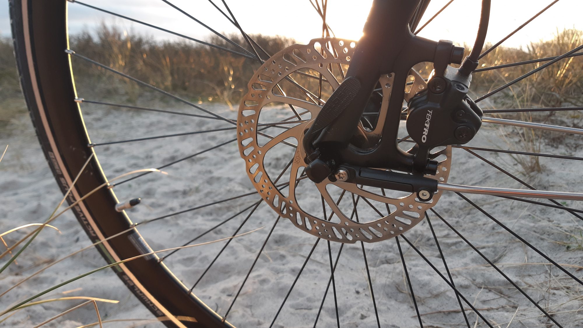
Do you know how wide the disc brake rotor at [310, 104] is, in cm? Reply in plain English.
To fit around the disc brake rotor at [310, 104], the fingers should spread 16.0cm.
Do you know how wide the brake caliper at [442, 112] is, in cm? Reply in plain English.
To fit around the brake caliper at [442, 112], the fingers should spread 4.9cm.
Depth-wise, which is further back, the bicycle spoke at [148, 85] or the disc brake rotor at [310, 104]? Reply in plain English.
Of the pair the bicycle spoke at [148, 85] and the disc brake rotor at [310, 104], the one farther out is the bicycle spoke.
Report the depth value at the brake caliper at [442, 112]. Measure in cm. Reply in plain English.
From the viewpoint of this photo, the brake caliper at [442, 112] is 35.6cm away.
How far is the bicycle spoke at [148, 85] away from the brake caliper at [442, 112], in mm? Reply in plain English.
The estimated distance from the brake caliper at [442, 112] to the bicycle spoke at [148, 85] is 258mm.
